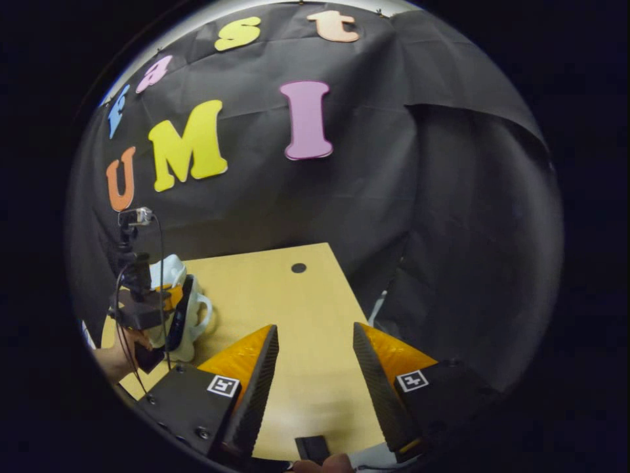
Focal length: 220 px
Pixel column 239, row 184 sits 72.5 cm from the camera.
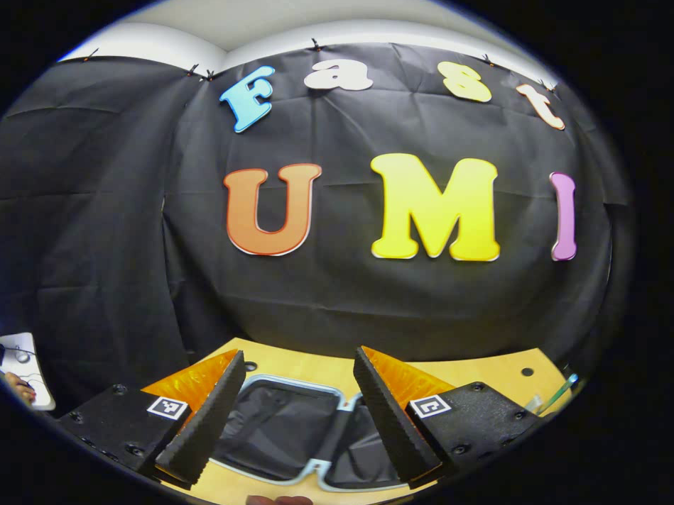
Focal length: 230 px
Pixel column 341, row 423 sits 28.8 cm from the camera.
